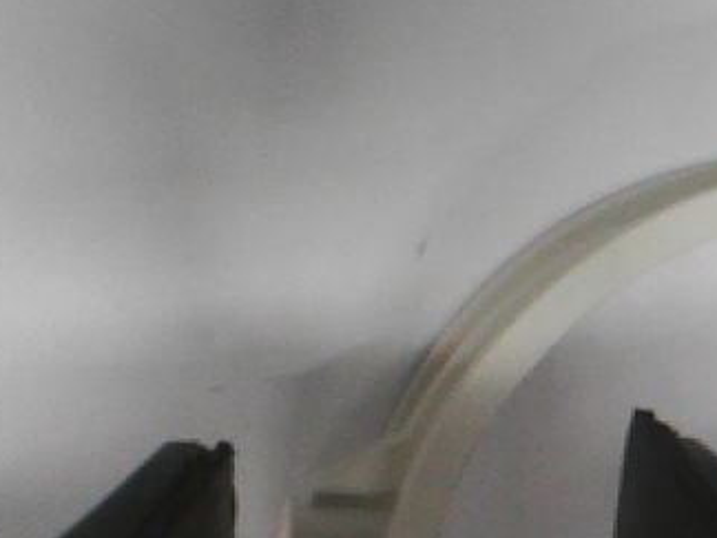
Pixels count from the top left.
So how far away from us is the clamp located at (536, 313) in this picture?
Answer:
139 mm
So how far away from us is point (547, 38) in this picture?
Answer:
153 mm
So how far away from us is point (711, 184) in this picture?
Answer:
143 mm
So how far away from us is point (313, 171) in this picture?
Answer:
151 mm
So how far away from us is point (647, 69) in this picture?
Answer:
155 mm
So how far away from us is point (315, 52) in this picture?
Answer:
148 mm
